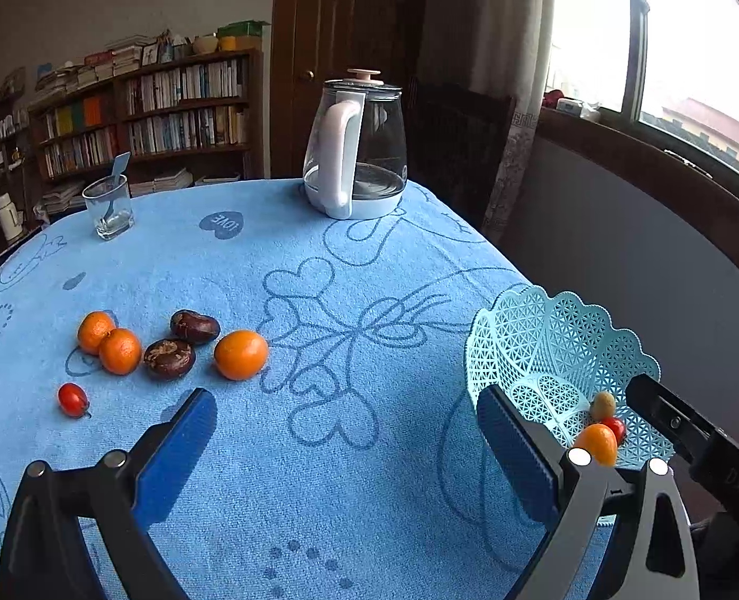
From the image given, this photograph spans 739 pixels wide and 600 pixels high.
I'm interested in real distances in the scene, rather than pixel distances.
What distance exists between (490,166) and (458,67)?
0.46 meters

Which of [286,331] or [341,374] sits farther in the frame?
[286,331]

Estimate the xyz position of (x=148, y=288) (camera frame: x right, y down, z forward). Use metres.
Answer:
(-0.228, -0.012, 0.281)

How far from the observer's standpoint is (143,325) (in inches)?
9.84

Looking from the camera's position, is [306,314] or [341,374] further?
[306,314]

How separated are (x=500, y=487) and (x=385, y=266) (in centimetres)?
25.0

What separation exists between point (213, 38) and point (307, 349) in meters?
1.72

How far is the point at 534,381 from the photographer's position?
25.7 cm

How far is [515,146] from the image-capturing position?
924 millimetres

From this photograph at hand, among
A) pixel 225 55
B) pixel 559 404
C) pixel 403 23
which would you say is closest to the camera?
pixel 559 404

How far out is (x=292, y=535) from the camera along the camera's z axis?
14.9 cm

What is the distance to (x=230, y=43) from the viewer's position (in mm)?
1106

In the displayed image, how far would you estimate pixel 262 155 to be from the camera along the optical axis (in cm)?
164.3

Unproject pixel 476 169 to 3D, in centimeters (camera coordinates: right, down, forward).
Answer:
(39.4, -47.0, 107.0)

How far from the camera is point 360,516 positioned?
165 mm

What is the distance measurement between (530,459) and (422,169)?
1.44 metres

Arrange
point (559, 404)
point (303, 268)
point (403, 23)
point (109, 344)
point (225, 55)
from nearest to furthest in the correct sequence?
point (109, 344) < point (559, 404) < point (303, 268) < point (225, 55) < point (403, 23)

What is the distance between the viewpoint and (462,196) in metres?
1.16

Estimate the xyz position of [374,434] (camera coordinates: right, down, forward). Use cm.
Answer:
(0.5, 9.3, 21.0)

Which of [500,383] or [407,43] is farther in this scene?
[407,43]

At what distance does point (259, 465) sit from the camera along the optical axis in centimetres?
18.1

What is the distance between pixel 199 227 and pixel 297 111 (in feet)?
5.07

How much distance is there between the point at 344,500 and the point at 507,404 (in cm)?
13.3
